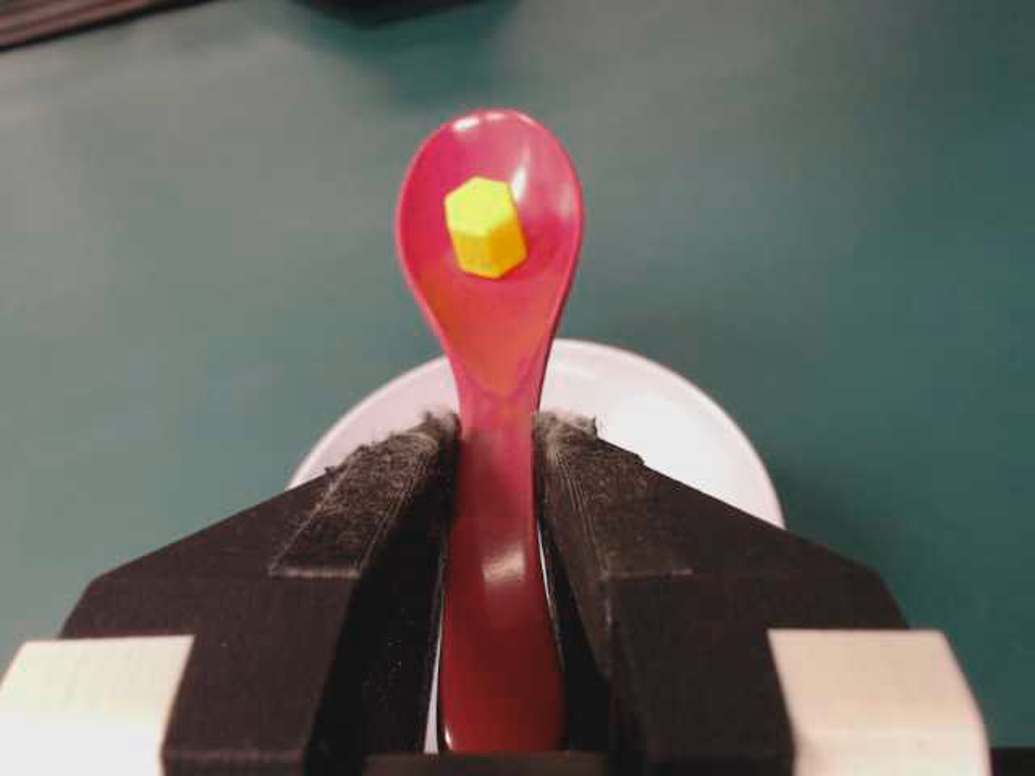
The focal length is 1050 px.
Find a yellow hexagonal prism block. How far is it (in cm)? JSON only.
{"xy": [482, 222], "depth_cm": 17.3}
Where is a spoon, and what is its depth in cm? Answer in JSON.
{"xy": [502, 691], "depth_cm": 11.9}
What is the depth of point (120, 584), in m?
0.083
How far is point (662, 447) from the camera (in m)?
0.335
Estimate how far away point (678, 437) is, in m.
0.329
